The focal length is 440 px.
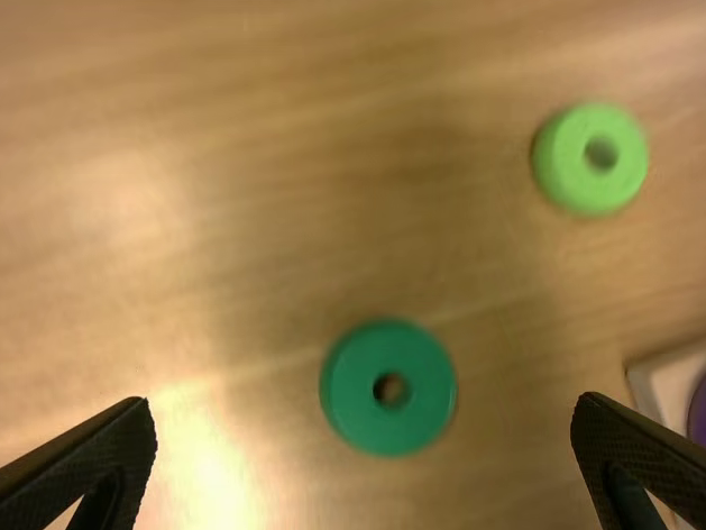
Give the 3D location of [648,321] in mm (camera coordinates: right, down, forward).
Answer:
(147, 28, 215)

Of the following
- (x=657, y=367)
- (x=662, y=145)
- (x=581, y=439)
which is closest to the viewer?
(x=581, y=439)

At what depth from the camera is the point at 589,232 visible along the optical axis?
0.216 m

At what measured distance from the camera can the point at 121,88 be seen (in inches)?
7.69

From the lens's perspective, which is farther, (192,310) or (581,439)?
(192,310)

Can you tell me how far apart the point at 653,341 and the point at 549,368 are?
0.188ft

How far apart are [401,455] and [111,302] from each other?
0.137m

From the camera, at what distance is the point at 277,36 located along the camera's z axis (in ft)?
0.676

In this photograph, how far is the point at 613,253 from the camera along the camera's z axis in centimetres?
21.6

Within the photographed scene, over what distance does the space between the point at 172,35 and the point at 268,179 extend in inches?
3.17

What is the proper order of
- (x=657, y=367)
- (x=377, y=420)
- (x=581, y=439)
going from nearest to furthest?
(x=581, y=439) → (x=377, y=420) → (x=657, y=367)

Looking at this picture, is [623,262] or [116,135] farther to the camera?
[623,262]

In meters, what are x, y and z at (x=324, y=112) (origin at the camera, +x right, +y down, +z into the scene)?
(-0.013, -0.071, 0.205)

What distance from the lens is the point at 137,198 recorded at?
0.630 feet

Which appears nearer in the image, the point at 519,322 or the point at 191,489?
the point at 191,489

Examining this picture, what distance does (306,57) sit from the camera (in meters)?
0.207

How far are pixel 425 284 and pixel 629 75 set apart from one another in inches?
6.17

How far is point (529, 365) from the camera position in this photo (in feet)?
0.677

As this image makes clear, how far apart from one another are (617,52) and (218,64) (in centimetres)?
20.4

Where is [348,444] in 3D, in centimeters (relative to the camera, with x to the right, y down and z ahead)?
(-0.2, 7.9, 19.4)

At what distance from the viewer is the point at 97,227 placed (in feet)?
0.620

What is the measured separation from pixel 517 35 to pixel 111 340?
9.51 inches

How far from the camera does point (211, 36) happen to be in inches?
7.96
